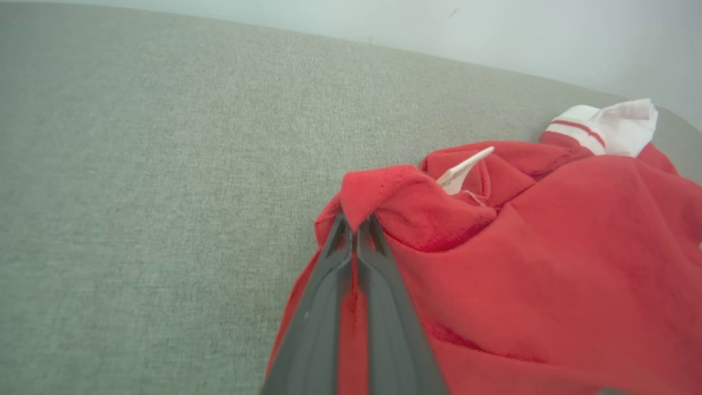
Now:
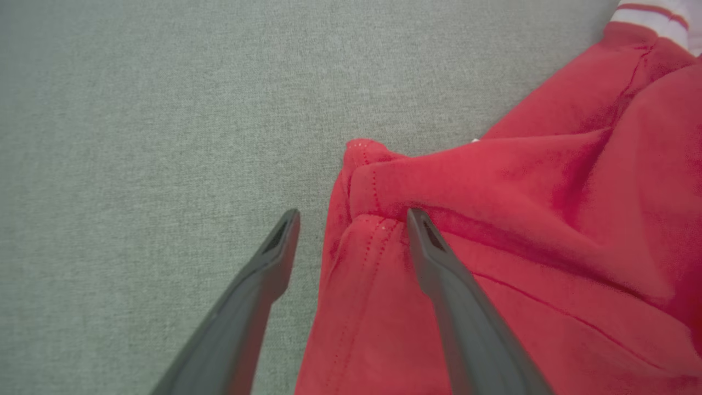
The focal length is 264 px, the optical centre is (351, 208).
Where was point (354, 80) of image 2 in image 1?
[313, 161]
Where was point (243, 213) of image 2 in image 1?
[171, 286]
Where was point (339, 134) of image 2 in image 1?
[290, 212]
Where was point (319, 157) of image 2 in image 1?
[266, 232]
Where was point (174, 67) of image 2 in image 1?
[134, 121]
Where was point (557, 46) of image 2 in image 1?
hidden
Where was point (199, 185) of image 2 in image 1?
[128, 248]
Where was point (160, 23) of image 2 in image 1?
[133, 76]
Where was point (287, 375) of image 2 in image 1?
out of view
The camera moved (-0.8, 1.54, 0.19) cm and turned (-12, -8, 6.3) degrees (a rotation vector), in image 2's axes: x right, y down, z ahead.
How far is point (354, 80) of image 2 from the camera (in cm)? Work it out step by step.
Same point in image 1: (313, 161)
Lens distortion: small
Without the rotation = (313, 161) rotated by (12, 8, -6.3) degrees = (341, 105)
Shift in y = 105 − 80 = 25 px
Pixels from centre = 105 − 208 = -103 px
Depth = (focal length × move down − pixels from centre × move ahead) / shift = (264 × 1.54 − (-103) × 0.19) / 25 = (406.56 − (-19.57)) / 25 = 426.13 / 25 = 17.0 cm
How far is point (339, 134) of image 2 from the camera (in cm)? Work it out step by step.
Same point in image 1: (290, 212)
Lens distortion: small
Without the rotation = (290, 212) rotated by (12, 8, -6.3) degrees = (325, 161)
Shift in y = 161 − 134 = 27 px
Pixels from centre = 161 − 208 = -47 px
Depth = (focal length × move down − pixels from centre × move ahead) / shift = (264 × 1.54 − (-47) × 0.19) / 27 = (406.56 − (-8.93)) / 27 = 415.49 / 27 = 15.4 cm
